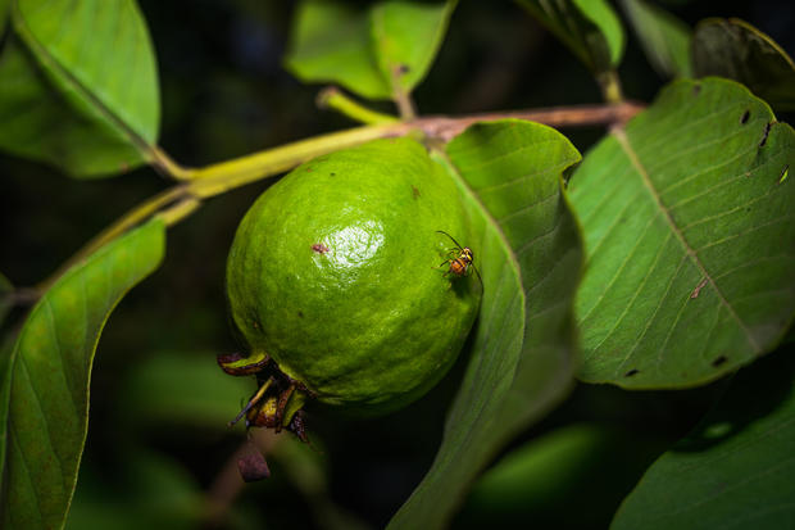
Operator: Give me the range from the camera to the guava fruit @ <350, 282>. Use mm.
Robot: Approximately 185 millimetres
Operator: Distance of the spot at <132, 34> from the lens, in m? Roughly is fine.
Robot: Approximately 0.26 metres
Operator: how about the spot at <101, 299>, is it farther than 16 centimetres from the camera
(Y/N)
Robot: Y
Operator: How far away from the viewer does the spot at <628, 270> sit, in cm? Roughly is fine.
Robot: Approximately 20 centimetres
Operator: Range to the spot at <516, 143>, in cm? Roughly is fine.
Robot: Approximately 20 centimetres
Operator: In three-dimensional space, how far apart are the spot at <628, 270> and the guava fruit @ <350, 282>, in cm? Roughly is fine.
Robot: Approximately 6 centimetres
